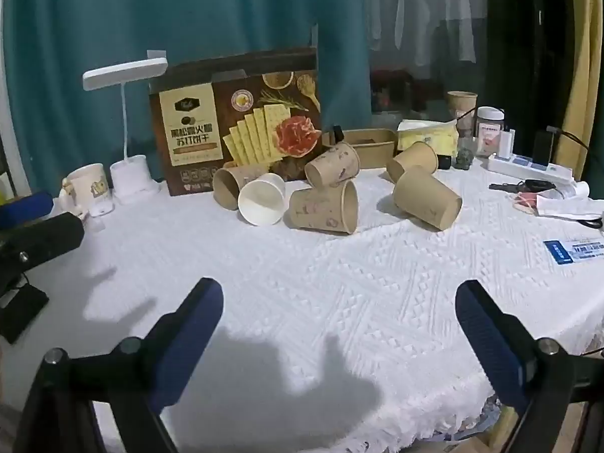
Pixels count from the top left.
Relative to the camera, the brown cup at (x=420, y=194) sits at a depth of 0.414 m.
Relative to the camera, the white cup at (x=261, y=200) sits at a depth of 0.459 m.
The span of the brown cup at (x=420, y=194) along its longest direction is 0.097 m.
